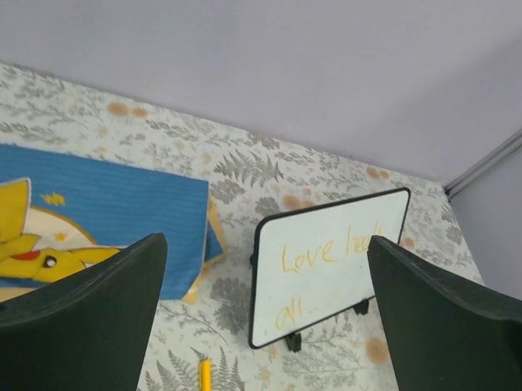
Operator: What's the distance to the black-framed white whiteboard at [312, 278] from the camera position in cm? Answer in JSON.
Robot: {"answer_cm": 51.5}
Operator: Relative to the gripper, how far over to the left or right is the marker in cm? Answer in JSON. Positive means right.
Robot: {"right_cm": -9.0}
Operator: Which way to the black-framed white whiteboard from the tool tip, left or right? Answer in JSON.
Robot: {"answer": "right"}
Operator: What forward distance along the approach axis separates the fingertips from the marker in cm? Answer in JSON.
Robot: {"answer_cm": 4.8}
